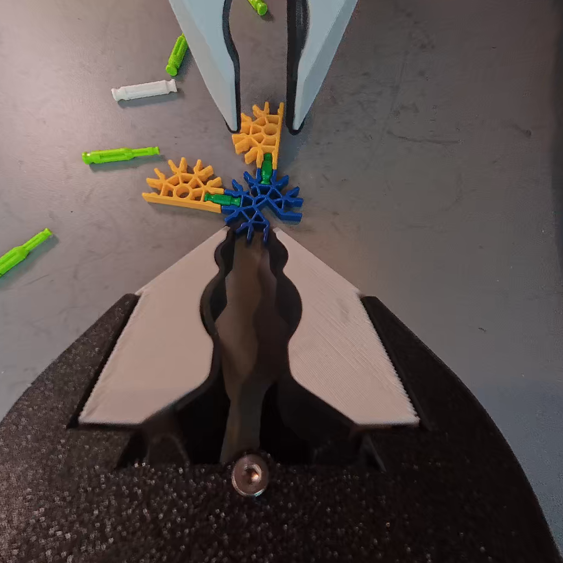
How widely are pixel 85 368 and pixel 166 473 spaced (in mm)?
34

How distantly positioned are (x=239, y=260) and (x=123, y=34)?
0.150 metres

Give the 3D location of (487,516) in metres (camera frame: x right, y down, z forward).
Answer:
(0.031, 0.036, 0.056)

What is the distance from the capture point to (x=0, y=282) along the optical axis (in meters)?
0.140

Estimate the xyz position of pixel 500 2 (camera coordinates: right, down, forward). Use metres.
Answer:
(0.126, -0.164, 0.194)

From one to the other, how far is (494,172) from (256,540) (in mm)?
188

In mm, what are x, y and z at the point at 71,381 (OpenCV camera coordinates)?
(-46, 21, 69)

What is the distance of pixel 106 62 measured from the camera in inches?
6.64

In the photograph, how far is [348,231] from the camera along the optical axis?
15.8cm

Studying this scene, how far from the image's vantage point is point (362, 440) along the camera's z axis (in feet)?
0.214

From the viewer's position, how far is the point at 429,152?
6.71 inches

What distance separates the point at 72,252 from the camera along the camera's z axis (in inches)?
5.75

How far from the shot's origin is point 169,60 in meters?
0.166

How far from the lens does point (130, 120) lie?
0.163 metres

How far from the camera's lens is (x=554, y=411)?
14.8 centimetres
